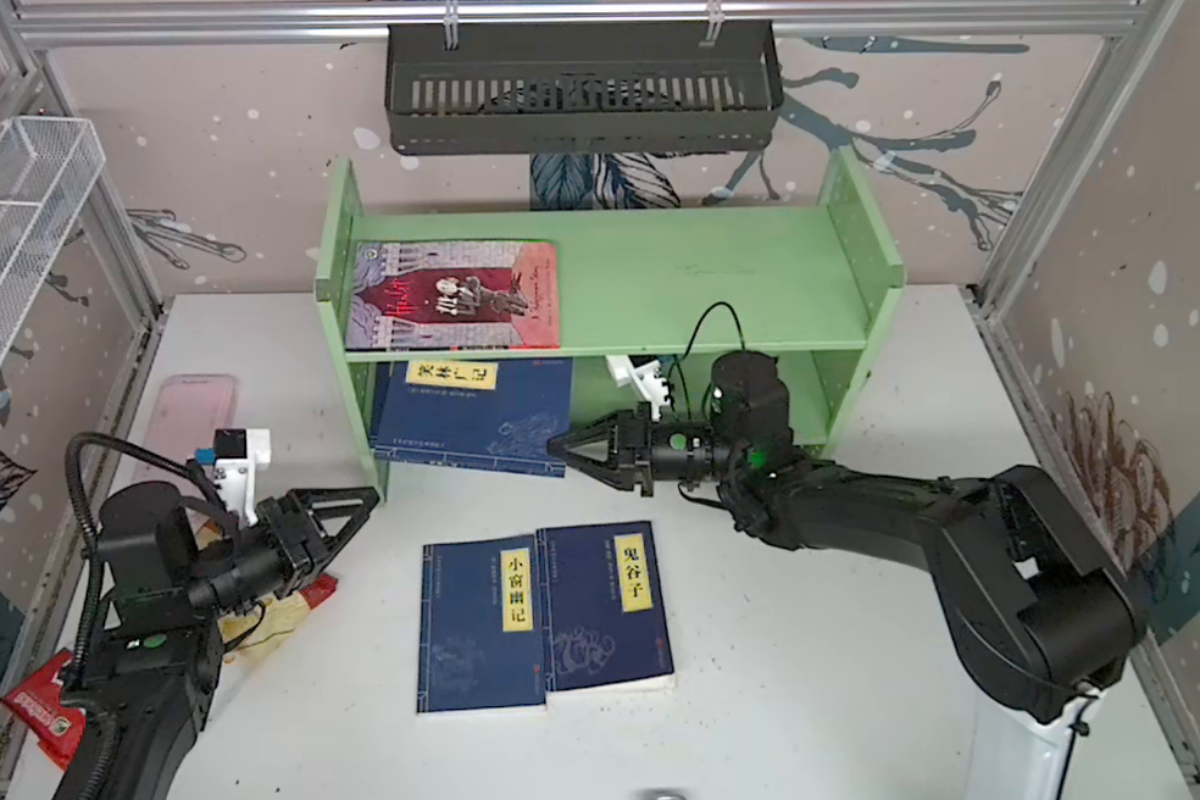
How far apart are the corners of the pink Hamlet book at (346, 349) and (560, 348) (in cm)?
19.4
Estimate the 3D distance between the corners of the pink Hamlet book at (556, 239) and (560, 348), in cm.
12.7
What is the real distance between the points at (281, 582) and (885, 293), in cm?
56.6
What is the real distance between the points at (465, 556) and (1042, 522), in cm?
57.5
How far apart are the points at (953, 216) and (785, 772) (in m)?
0.75
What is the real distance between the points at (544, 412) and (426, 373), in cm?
13.0
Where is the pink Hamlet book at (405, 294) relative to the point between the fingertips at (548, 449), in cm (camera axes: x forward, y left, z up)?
-2.1, 13.6, 14.9
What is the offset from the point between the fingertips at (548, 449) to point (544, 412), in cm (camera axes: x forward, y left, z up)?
1.6, 0.3, 3.5
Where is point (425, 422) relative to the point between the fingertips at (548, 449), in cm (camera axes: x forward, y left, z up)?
1.9, 12.2, 2.5
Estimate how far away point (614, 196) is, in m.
1.16
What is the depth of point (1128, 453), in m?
0.98
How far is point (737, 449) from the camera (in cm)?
77.0
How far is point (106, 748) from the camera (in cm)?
52.3
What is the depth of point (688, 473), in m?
0.81
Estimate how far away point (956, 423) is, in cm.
110.2
